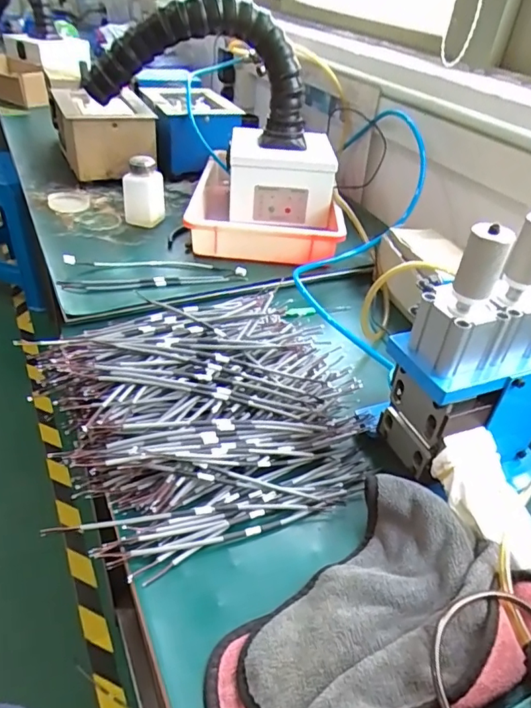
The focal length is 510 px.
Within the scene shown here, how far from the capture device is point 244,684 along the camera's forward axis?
339 millimetres

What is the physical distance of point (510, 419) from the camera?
485 millimetres

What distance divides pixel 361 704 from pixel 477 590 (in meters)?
0.119

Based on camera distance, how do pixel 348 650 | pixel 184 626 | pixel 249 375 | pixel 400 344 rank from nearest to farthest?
pixel 348 650
pixel 184 626
pixel 400 344
pixel 249 375

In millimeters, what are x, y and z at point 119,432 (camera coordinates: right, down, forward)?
(-136, 73, 472)

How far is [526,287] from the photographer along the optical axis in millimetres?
418

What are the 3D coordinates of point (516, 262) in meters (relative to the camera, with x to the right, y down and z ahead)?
(0.198, -0.072, 0.399)

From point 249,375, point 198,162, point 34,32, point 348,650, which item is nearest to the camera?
point 348,650

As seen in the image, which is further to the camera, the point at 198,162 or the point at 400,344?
the point at 198,162

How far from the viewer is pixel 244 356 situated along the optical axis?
0.525 m

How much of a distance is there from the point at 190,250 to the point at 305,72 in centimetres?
54.8

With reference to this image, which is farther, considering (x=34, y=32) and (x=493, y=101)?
(x=34, y=32)

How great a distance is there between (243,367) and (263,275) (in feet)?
0.894

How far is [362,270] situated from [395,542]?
481 mm

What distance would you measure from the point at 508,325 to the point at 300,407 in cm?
21.2

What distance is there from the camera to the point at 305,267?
76.3 cm

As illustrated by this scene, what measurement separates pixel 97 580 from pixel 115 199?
0.835 meters

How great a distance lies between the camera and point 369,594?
1.247ft

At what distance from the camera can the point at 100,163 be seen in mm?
1030

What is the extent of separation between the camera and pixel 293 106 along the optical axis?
32.87 inches

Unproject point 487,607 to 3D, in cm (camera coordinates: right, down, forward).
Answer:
(15.8, 18.0, 35.3)

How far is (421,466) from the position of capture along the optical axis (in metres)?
0.467
